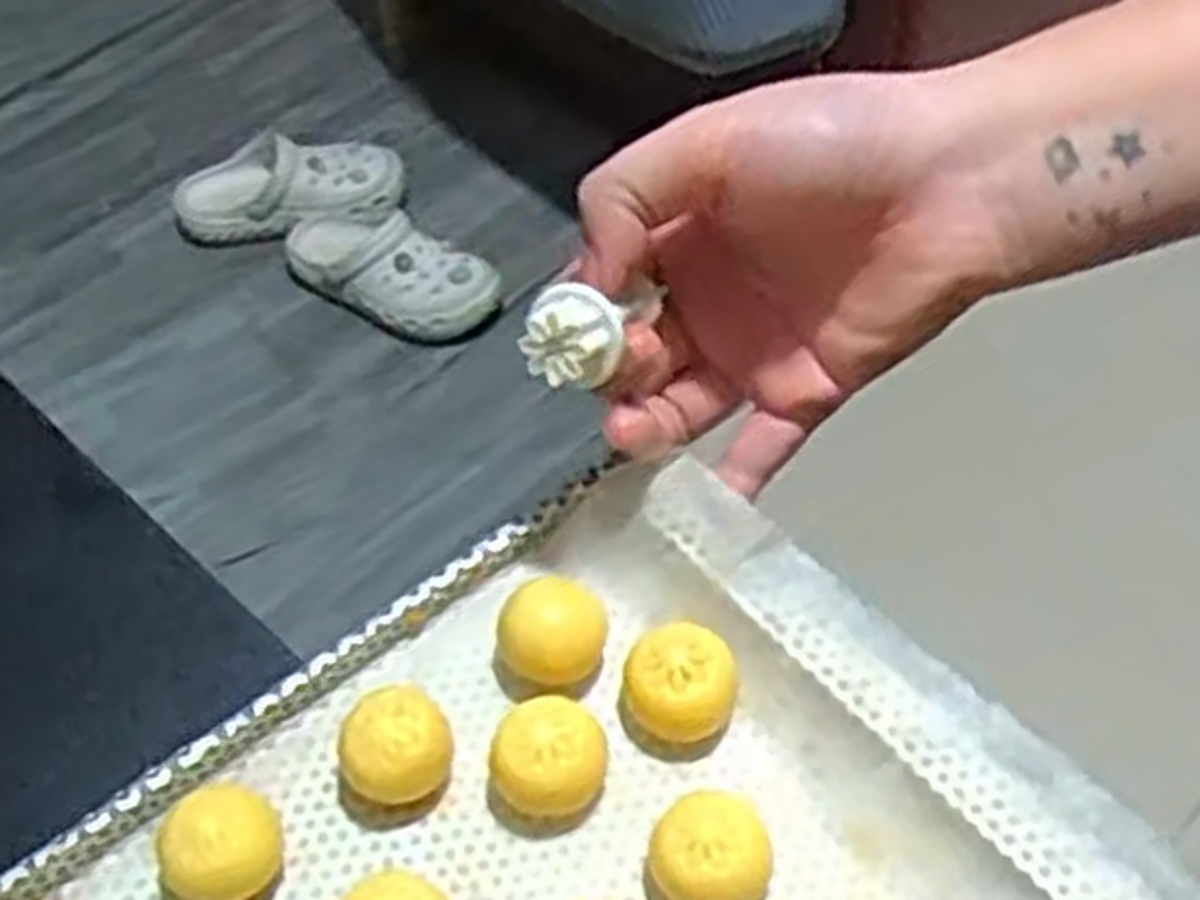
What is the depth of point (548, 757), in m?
0.34
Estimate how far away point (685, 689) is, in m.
0.35
